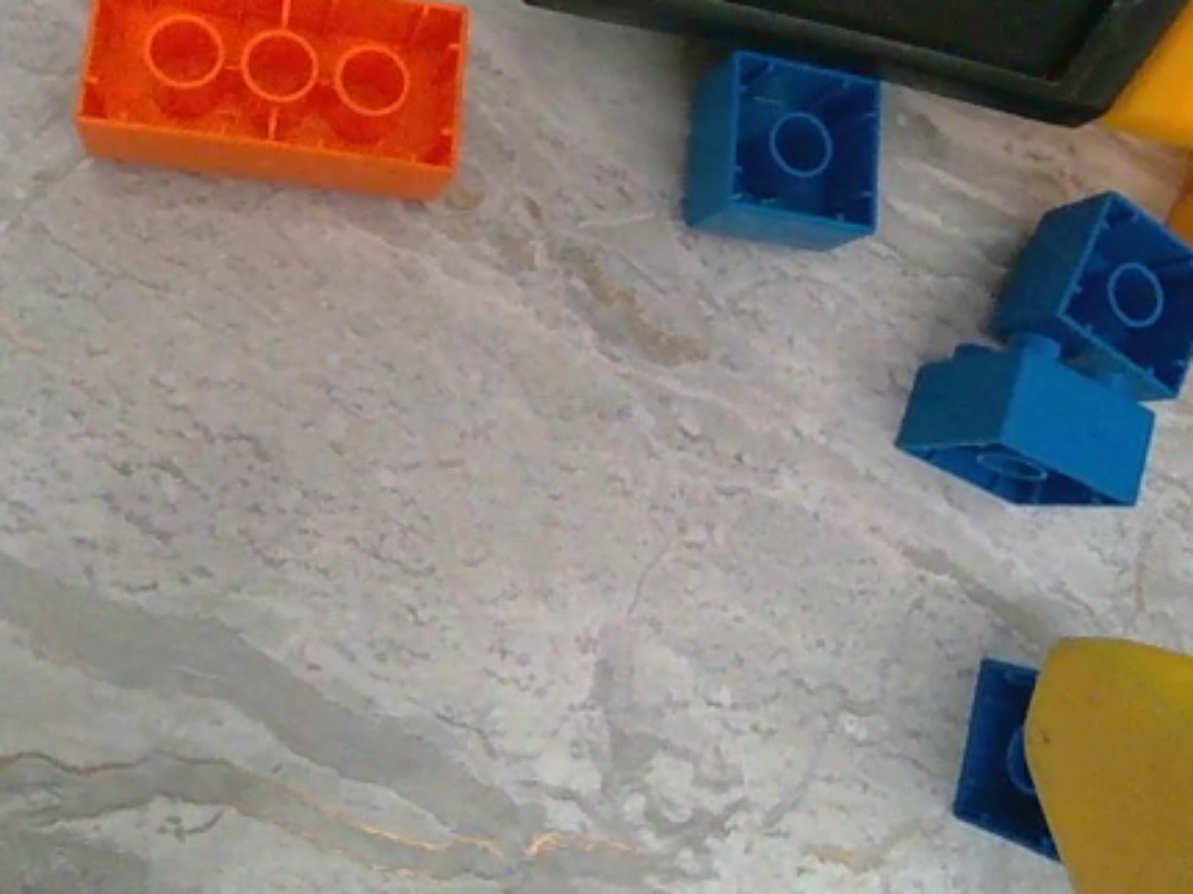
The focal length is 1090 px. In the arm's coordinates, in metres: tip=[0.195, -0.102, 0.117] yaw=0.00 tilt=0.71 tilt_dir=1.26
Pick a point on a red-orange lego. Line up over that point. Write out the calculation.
Red-orange lego: at (275, 73)
Going straight down, the gripper lands at: (336, 614)
Error right in the picture ≈ -0.016 m
Error up in the picture ≈ 0.094 m
Picture right, in the arm's axes = (cos(yaw), sin(yaw)) = (cos(0.00), sin(0.00)) = (1.000, 0.000)
Picture up, in the arm's axes = (-sin(yaw), cos(yaw)) = (0.000, 1.000)
Move = error right × picture right + error up × picture up = -0.016 × (1.000, 0.000) + 0.094 × (0.000, 1.000) = (-0.016, 0.094) m
New position = tip + move = (0.195, -0.102) + (-0.016, 0.094) = (0.179, -0.008) m
Distance to move = √((-0.016)² + 0.094²) = 0.095 m
Lined up before the move (within 0.02 m)? 0.095 ≥ 0.02, so no
